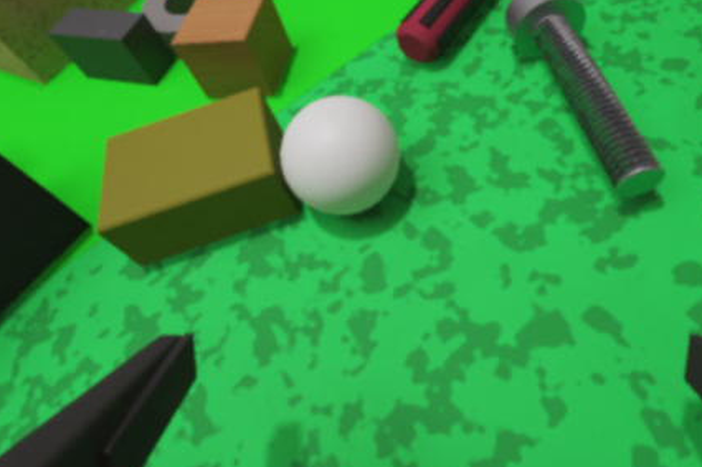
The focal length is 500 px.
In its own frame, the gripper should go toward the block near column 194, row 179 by 3.2 in left and 0.9 in up.
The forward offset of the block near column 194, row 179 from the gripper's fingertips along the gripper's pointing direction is 2.8 in.
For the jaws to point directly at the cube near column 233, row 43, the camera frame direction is up.
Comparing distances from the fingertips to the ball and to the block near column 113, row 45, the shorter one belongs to the ball.
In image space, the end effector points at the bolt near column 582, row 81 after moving up.
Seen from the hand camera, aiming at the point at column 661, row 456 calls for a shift down.
